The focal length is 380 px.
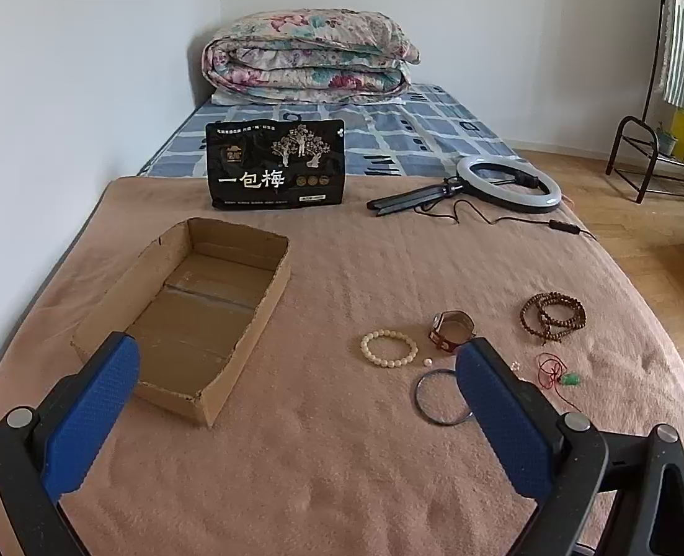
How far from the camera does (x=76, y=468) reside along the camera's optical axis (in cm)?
6.4

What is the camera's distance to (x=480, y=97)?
1.664 m

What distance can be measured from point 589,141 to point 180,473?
242.6cm

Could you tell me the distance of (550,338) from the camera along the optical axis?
1.458 ft

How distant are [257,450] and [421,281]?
314 millimetres

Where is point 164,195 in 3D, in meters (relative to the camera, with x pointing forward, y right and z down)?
(0.652, -0.333, -0.150)

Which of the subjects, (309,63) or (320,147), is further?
(309,63)

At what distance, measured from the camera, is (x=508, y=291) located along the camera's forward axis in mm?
517

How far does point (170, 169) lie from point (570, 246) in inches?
33.18

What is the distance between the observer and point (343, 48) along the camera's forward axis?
107.1 cm

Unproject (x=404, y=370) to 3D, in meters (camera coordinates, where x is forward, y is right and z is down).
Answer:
(0.413, 0.070, 0.102)

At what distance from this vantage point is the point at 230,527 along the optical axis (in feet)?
0.883

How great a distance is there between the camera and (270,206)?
64.1 cm

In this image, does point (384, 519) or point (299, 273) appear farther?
point (299, 273)

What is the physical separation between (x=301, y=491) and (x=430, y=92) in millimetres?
1570

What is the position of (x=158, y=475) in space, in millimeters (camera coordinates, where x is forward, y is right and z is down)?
(292, -161, 191)

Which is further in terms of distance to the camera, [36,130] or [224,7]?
[224,7]

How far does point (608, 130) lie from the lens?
5.820 ft

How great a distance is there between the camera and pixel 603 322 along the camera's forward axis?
472 mm

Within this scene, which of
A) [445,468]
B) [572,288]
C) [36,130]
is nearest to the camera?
[445,468]

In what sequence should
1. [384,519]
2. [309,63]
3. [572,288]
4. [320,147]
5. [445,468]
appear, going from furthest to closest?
[309,63] → [320,147] → [572,288] → [445,468] → [384,519]

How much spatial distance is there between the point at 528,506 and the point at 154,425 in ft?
1.225

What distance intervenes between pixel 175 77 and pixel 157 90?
157mm
